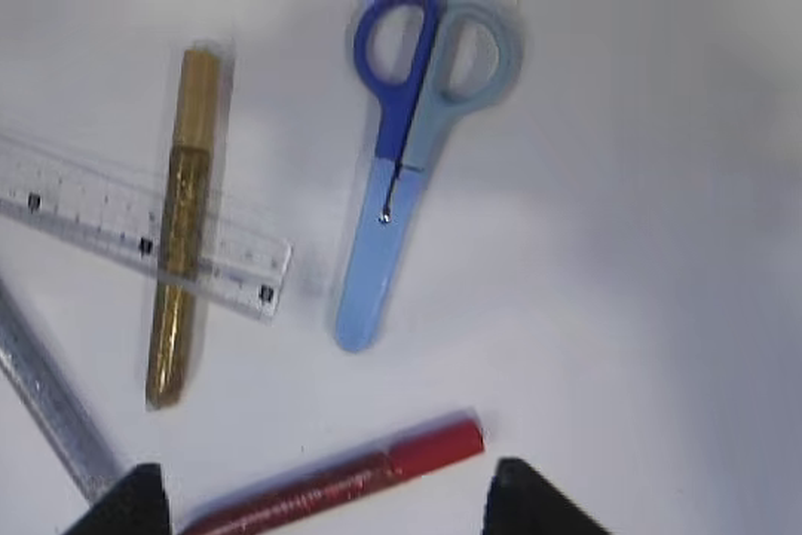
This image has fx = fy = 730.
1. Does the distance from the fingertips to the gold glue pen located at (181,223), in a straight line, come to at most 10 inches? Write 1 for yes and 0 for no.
1
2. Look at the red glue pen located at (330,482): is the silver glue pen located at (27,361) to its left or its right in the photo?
left
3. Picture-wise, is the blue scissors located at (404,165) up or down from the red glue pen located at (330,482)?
up
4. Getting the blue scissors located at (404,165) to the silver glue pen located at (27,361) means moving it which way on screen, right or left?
left
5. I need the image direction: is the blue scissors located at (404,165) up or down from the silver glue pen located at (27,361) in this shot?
up
